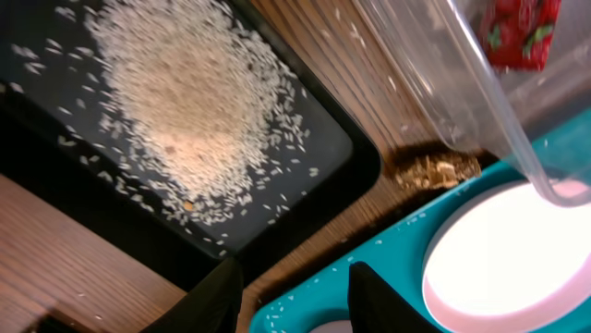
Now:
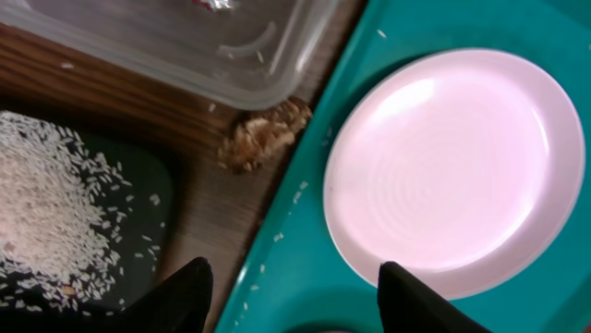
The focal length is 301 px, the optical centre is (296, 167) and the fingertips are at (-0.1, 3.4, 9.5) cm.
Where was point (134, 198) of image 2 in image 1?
[298, 163]
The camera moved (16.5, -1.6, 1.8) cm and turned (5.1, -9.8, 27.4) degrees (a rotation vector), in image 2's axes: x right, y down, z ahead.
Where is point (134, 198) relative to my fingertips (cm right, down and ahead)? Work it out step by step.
Same point in image 1: (298, 163)
Lens distortion: small
Corrected for the turn = (298, 163) rotated by (-5.1, 9.8, -27.4) degrees = (352, 176)
Shift in x = 352 - 134 = 218 px
Pixels from centre = 352 - 296 = 56 px
Depth = (focal length × move right - pixels from centre × move ahead) / shift = (301 × 16.5 - 56 × 1.8) / 218 = (4966.5 - 100.8) / 218 = 4865.7 / 218 = 22.3 cm
Right of the camera = (x - centre x) × depth / focal length = (134 - 296) × 22.3 / 301 = -12.0 cm
Down from the camera = (y - centre y) × depth / focal length = (198 - 167) × 22.3 / 301 = 2.3 cm
From the fingertips = (right, down, depth) - fingertips = (-12.0, 2.3, 22.3) - (-0.1, 3.4, 9.5) = (-11.9, -1.1, 12.8) cm
Between the fingers? no
